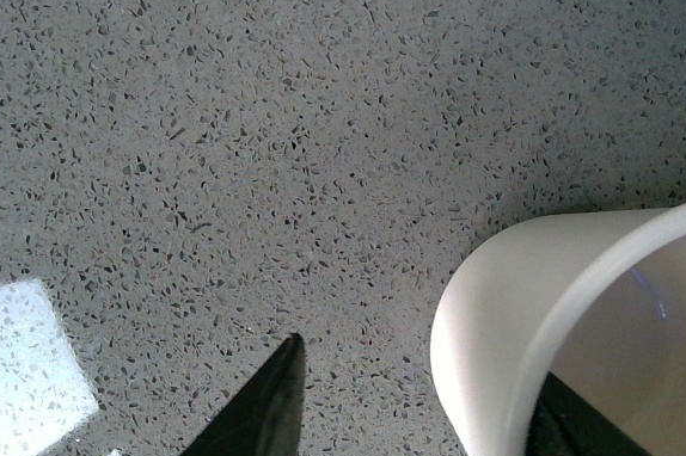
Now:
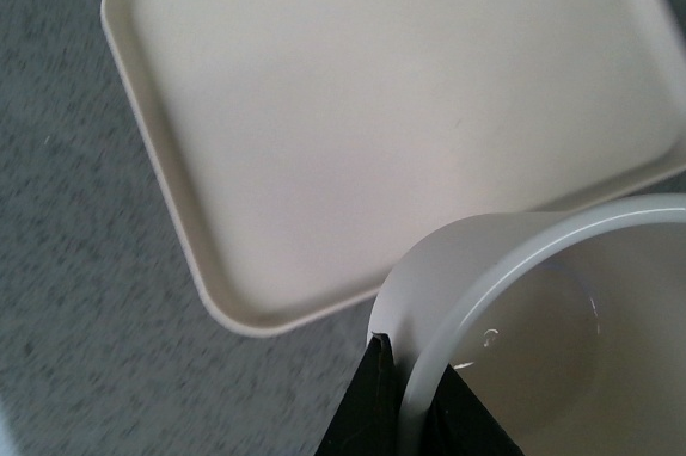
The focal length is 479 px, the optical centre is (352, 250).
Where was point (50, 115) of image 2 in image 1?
out of view
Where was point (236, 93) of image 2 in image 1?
out of view
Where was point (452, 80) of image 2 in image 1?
out of view
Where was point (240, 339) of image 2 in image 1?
out of view
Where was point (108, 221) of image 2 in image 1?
out of view
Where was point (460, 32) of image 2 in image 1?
out of view
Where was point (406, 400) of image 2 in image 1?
on the gripper
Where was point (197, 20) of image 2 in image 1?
out of view
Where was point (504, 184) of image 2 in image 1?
out of view
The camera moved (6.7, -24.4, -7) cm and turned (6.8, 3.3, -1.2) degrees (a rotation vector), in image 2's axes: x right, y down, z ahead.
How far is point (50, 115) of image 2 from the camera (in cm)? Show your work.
In image 1: out of view, so can't triangulate
Depth by eye ≈ 25.8 cm
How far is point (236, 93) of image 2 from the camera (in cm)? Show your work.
In image 1: out of view, so can't triangulate
Depth by eye ≈ 26.6 cm
